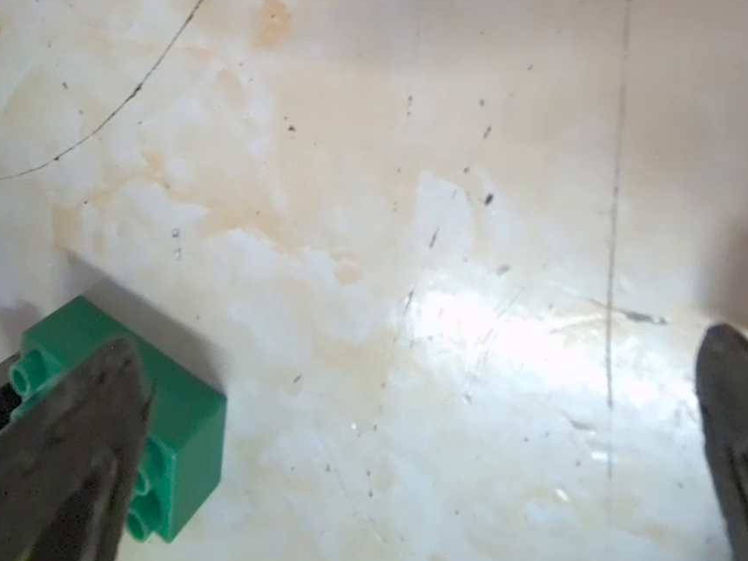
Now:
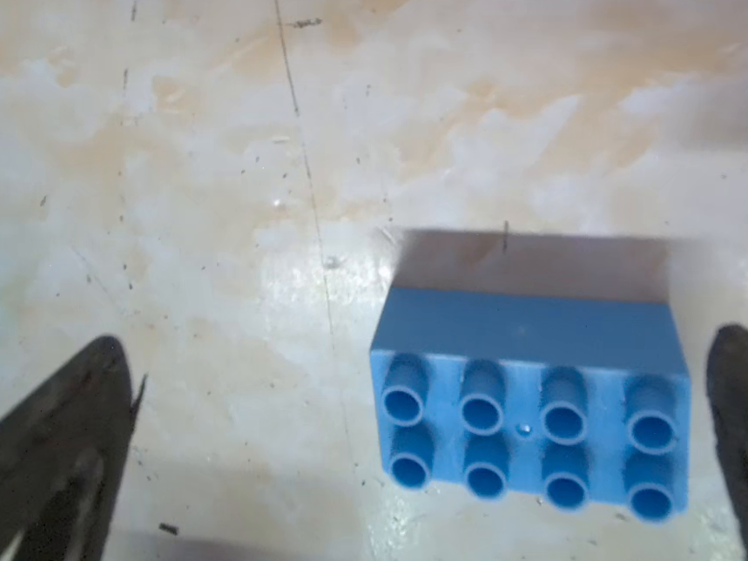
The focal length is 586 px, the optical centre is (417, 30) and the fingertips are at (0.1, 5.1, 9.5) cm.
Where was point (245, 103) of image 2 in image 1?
[547, 373]
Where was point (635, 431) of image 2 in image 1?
out of view
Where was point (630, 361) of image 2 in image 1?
out of view
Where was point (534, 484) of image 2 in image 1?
out of view
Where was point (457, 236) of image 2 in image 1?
out of view
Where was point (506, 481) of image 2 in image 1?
out of view
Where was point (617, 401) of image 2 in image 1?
out of view
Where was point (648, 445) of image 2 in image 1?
out of view
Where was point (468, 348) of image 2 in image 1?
out of view
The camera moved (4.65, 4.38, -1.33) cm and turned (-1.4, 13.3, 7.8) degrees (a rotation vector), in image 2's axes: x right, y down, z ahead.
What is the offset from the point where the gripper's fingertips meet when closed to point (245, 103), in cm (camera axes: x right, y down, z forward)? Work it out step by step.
Same point in image 1: (547, 373)
Lens distortion: small
Without the rotation = (547, 373) rotated by (1.4, -13.3, -7.8) degrees = (451, 333)
Parallax in y = 333 - 103 = 230 px
Pixels from centre = 333 - 30 = 303 px
Depth = (focal length · move down - pixels from centre · move ahead) / parallax = (586 · 4.38 - 303 · (-1.33)) / 230 = (2566.68 - (-402.99)) / 230 = 2969.67 / 230 = 12.9 cm
Right of the camera = (x - centre x) · depth / focal length = (245 - 417) · 12.9 / 586 = -3.8 cm
Down from the camera = (y - centre y) · depth / focal length = (103 - 30) · 12.9 / 586 = 1.6 cm
Offset = (right, down, depth) - fingertips = (-3.8, 1.6, 12.9) - (0.1, 5.1, 9.5) = (-3.9, -3.5, 3.4) cm
Between the fingers? no
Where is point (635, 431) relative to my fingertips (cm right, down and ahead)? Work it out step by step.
Same point in image 1: out of view, so can't triangulate
Depth by eye ≈ 11.2 cm
Right of the camera ≈ 4.2 cm
Down from the camera ≈ 7.2 cm
Offset = (right, down, depth) - fingertips = (4.2, 7.2, 11.2) - (0.1, 5.1, 9.5) = (4.1, 2.1, 1.7) cm
Between the fingers? no
